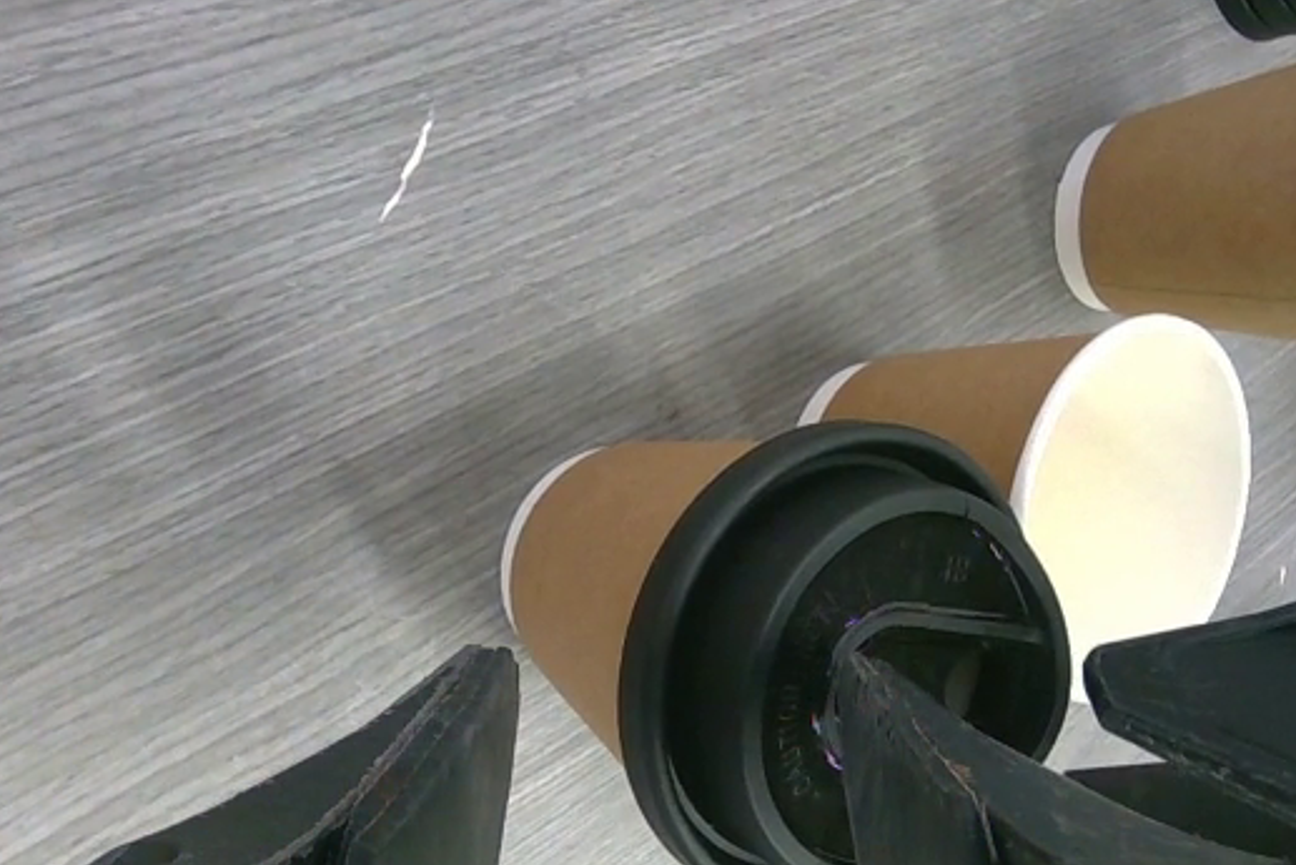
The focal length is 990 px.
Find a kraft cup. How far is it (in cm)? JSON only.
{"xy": [1114, 432], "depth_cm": 20.9}
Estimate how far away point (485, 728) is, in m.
0.13
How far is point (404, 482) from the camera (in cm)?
22.1
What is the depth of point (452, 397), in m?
0.22
